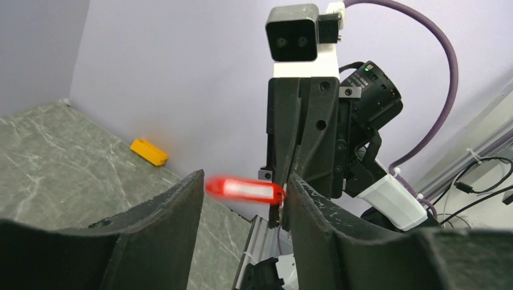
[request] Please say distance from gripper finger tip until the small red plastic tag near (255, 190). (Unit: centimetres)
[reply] 1.1
